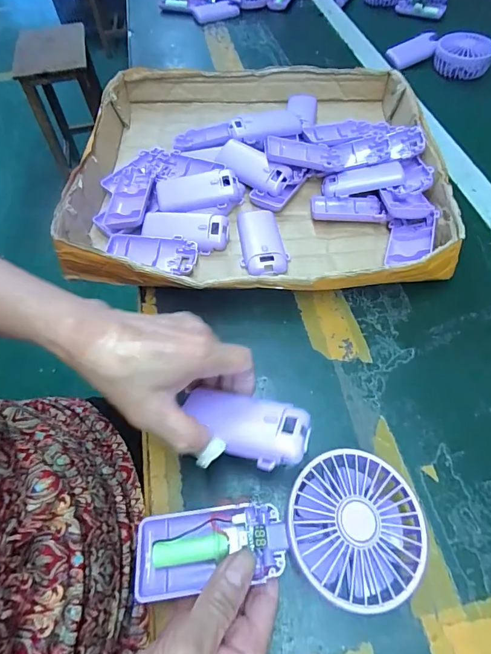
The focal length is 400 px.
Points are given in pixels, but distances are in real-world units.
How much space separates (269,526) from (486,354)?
0.804ft

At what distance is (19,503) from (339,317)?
292 mm

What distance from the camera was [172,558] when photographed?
0.28 m

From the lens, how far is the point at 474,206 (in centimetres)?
45.2

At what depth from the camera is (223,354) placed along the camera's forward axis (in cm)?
27.6

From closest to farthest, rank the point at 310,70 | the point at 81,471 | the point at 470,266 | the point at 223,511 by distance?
the point at 223,511 → the point at 81,471 → the point at 470,266 → the point at 310,70

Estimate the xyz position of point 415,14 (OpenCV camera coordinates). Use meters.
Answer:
(0.363, -0.670, 0.736)

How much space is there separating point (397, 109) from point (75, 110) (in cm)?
163.0

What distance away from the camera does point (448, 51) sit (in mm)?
584

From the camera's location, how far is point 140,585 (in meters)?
0.28

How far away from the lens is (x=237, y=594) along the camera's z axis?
0.848 feet

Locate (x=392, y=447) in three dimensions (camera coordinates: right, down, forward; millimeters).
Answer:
(119, 91, 336)

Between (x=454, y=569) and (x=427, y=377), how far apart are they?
13.6 centimetres

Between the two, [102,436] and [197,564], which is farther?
[102,436]

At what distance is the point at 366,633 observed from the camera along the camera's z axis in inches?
11.30

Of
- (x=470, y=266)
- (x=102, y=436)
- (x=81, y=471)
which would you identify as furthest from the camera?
(x=102, y=436)

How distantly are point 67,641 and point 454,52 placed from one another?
852 mm

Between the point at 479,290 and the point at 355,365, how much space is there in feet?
0.52

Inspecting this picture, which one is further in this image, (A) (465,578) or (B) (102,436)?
(B) (102,436)

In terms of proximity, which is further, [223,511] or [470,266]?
[470,266]

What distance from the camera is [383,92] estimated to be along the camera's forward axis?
53.7 cm

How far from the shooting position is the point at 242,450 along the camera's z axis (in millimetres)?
286

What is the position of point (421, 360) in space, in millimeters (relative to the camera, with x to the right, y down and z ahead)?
(162, 24, 367)
